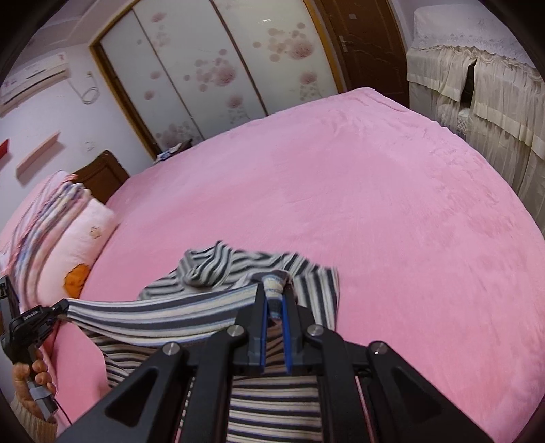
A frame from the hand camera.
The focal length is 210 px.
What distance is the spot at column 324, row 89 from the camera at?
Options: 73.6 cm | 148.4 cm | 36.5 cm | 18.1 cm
148.4 cm
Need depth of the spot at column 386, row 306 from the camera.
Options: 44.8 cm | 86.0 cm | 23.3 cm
23.3 cm
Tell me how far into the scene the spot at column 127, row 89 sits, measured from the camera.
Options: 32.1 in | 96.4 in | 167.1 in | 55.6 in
55.6 in
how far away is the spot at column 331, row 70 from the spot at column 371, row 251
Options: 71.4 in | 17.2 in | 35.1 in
71.4 in
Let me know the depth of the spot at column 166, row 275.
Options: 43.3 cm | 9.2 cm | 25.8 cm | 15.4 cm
43.3 cm
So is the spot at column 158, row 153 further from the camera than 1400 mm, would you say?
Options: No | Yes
Yes
